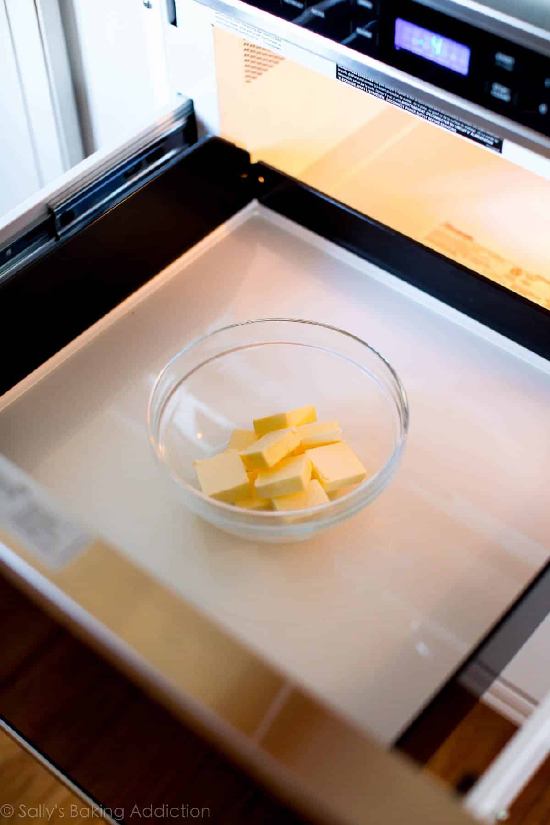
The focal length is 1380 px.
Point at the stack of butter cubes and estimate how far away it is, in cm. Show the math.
Location: (282, 463)
Edges: (198, 476), (353, 451)
Apparent size = sqrt((353 - 198)**2 + (476 - 451)**2) = 157 px
Real size ~ 10.5 cm
Distance = focal length * real size / apparent size = 1380 * 10.5 / 157 = 92.3 cm
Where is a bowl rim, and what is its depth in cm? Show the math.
Location: (283, 512)
Edges: (147, 426), (404, 443)
Apparent size = sqrt((404 - 147)**2 + (443 - 426)**2) = 258 px
Real size ~ 16.9 cm
Distance = focal length * real size / apparent size = 1380 * 16.9 / 258 = 90.4 cm
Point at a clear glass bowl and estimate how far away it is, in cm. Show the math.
Location: (271, 387)
Edges: (147, 417), (407, 408)
Apparent size = sqrt((407 - 147)**2 + (417 - 408)**2) = 260 px
Real size ~ 18.9 cm
Distance = focal length * real size / apparent size = 1380 * 18.9 / 260 = 100.3 cm
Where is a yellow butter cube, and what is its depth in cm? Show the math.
Location: (336, 465)
Edges: (304, 453), (364, 478)
Apparent size = sqrt((364 - 304)**2 + (478 - 453)**2) = 65 px
Real size ~ 4.3 cm
Distance = focal length * real size / apparent size = 1380 * 4.3 / 65 = 91.3 cm
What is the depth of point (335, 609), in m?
0.887
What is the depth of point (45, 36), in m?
1.151
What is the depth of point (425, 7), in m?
0.818
